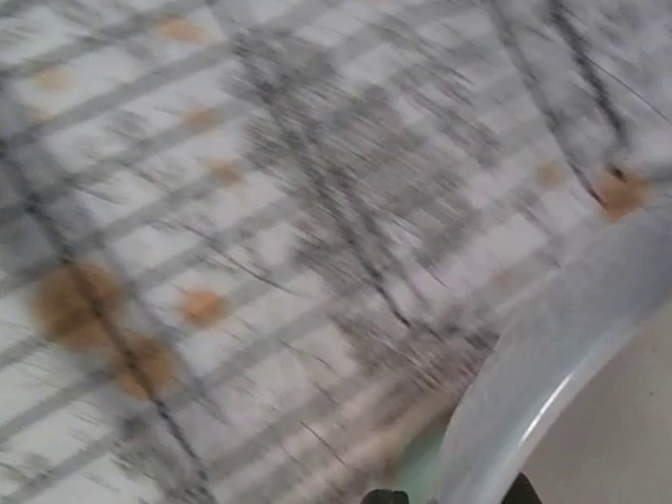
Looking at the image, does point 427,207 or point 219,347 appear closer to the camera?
point 219,347

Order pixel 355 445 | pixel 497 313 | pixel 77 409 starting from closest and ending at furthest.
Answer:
pixel 77 409, pixel 355 445, pixel 497 313

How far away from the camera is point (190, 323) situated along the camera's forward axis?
349 mm

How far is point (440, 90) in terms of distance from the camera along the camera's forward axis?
39.0 centimetres

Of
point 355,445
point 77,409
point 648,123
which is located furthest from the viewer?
point 648,123

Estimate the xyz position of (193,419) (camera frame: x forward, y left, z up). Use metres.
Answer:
(0.345, 0.068, -0.081)

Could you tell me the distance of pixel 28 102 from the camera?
342mm

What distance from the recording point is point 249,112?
1.197 feet

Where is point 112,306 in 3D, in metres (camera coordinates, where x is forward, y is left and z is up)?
(0.342, 0.104, -0.026)

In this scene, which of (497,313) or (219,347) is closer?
(219,347)

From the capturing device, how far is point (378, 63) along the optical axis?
383 mm

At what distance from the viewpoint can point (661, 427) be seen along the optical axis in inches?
5.25

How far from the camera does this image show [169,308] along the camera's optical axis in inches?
13.68

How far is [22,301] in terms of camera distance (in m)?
0.333

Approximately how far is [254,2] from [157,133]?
0.278 feet

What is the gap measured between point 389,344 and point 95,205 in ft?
0.524

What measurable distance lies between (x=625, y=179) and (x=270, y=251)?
0.220m

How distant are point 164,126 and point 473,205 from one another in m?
0.167

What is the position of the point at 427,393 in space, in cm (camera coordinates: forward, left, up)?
(37.3, -5.0, -7.6)

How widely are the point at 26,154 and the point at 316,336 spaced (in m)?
0.159

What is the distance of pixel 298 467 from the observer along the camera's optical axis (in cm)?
35.4

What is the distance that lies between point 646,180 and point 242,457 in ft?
0.940

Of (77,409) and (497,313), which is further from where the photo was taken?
(497,313)
